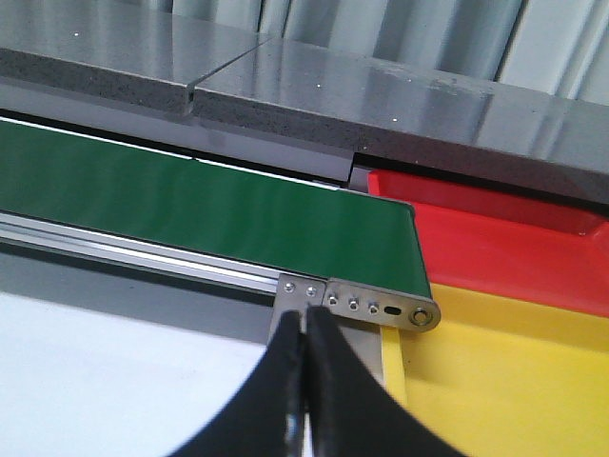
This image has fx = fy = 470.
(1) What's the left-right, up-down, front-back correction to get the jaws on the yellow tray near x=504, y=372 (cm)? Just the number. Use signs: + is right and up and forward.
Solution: [15.5, -17.3, 20.7]
